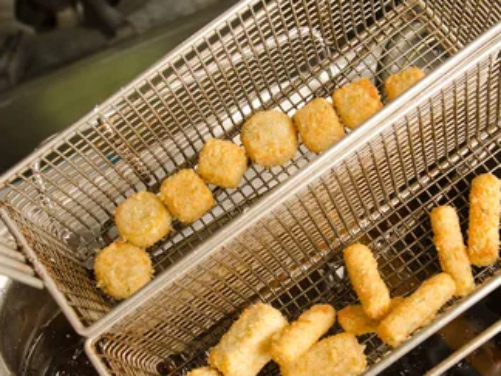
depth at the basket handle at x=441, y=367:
65 cm
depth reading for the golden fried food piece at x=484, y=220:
68 cm
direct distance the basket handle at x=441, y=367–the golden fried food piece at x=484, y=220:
9 cm
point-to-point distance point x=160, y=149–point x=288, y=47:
11 cm
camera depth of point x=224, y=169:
72 cm
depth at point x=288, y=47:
76 cm
